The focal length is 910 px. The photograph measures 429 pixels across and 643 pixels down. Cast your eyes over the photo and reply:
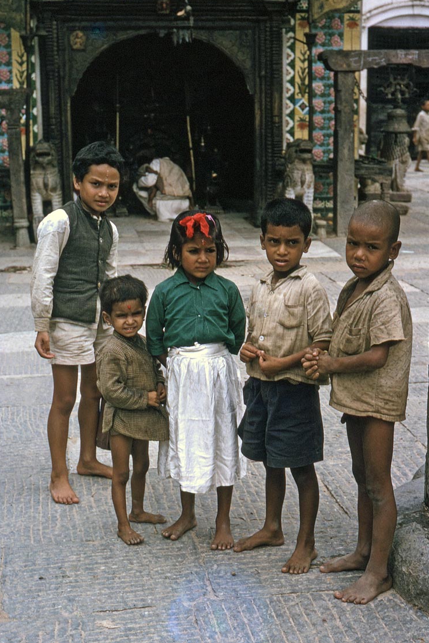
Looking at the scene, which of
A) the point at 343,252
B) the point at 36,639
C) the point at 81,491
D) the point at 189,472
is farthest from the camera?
the point at 343,252

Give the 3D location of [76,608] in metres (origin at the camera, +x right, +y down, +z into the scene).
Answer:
(-0.49, 1.02, 3.25)

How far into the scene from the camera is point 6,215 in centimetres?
1251

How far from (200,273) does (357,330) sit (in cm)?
71

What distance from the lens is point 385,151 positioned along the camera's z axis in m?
14.7

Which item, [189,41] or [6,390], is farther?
[189,41]

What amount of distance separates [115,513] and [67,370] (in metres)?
0.71

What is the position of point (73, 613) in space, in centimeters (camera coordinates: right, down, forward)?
(-49, 103, 322)

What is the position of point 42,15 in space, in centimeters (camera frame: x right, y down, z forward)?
(-214, -382, 1134)

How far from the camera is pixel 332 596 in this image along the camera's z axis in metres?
3.30

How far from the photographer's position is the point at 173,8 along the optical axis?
11581mm

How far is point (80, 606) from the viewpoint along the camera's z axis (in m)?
3.26

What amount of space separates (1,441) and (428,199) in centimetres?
1204

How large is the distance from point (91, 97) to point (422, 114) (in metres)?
9.91

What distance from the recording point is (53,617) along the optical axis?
3191 mm

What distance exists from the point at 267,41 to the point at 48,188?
3.44m

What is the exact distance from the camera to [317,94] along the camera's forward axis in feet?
40.6

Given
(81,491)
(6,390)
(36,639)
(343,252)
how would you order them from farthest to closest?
(343,252)
(6,390)
(81,491)
(36,639)

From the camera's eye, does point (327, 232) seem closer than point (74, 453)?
No

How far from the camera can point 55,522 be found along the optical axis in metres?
3.96

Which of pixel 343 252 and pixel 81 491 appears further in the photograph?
pixel 343 252

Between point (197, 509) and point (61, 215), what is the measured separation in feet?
4.78

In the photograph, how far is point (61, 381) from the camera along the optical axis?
4294 mm
